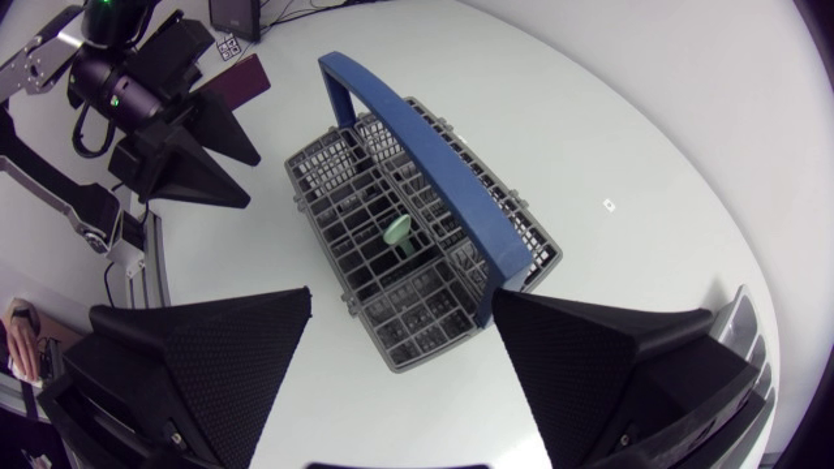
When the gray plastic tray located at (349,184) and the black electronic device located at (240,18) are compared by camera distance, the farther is the black electronic device.
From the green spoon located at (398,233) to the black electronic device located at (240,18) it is 0.937 m.
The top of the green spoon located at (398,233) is 0.149 m above the table.
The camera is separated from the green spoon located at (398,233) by 0.202 m.
